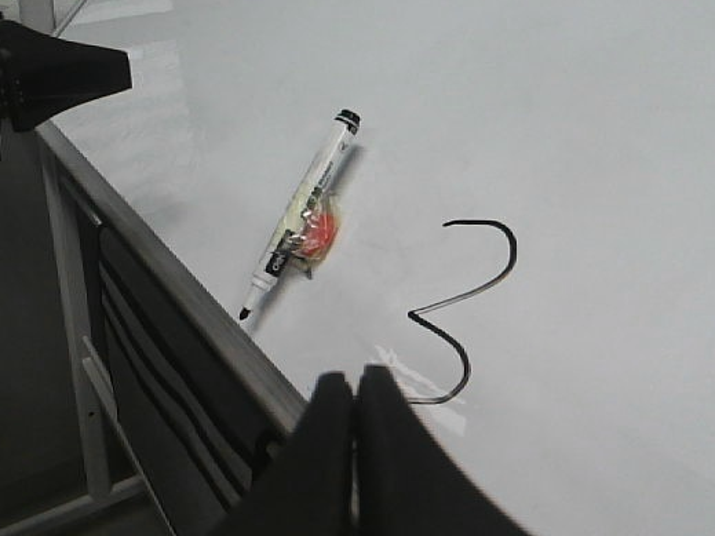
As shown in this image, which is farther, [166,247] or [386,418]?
[166,247]

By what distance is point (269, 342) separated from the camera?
0.398 meters

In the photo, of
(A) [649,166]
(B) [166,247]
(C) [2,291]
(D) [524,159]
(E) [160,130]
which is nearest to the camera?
(A) [649,166]

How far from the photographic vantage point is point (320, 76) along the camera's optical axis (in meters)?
0.477

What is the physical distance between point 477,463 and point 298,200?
0.591ft

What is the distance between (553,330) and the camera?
30.1cm

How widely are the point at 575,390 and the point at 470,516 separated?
22.7 centimetres

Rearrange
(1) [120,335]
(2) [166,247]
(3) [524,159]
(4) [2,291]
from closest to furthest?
1. (3) [524,159]
2. (2) [166,247]
3. (1) [120,335]
4. (4) [2,291]

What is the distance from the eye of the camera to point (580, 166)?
0.326 m

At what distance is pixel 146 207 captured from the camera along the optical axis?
1.786ft

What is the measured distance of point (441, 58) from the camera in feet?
1.360

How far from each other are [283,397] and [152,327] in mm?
221

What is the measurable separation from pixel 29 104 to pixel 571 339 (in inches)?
12.42

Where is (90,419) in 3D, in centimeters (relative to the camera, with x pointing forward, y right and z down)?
(126.3, -49.1, 27.7)

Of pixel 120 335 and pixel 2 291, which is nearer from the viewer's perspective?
pixel 120 335

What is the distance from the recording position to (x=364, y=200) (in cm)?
40.2

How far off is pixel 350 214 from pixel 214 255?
0.115 metres

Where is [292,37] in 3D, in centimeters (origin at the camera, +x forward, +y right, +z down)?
(51.7, -5.0, -17.9)

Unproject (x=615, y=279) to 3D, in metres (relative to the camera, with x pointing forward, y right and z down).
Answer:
(0.294, 0.112, 0.005)

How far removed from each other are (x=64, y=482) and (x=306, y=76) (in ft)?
3.701

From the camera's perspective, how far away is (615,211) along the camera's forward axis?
0.306 meters

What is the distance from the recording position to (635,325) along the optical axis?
281mm
